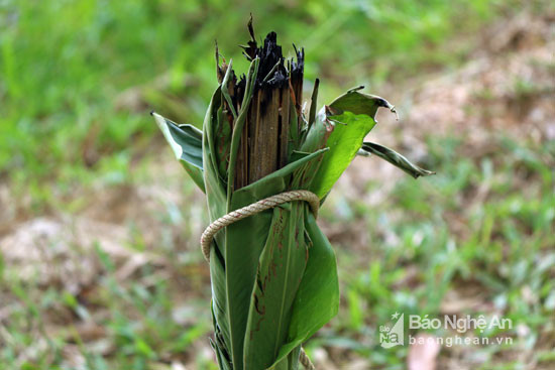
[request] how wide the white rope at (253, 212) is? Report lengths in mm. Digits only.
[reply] 8
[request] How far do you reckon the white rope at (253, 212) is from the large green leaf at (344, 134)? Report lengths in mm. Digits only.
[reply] 100
